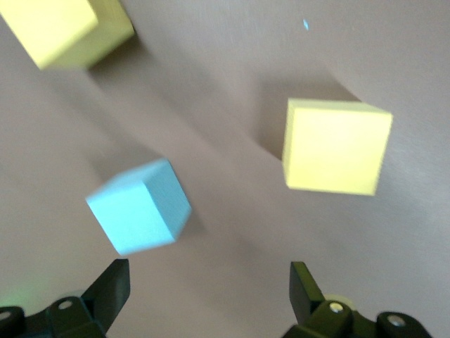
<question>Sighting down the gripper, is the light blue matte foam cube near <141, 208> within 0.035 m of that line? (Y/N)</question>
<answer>N</answer>
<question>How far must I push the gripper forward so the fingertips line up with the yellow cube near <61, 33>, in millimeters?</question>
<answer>44 mm</answer>
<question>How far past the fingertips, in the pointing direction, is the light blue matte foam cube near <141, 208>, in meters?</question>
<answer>0.073 m</answer>
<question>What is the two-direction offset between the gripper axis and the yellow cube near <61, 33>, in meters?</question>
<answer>0.109 m left, 0.159 m up</answer>
